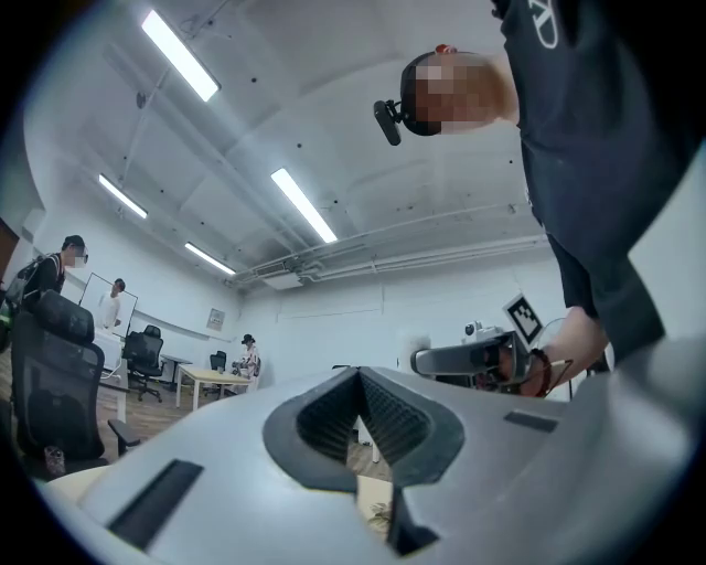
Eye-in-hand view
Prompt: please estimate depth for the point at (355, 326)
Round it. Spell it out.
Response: ten feet

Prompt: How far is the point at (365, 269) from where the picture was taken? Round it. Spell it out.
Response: ten feet

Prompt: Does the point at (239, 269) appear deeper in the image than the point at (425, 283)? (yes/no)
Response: yes

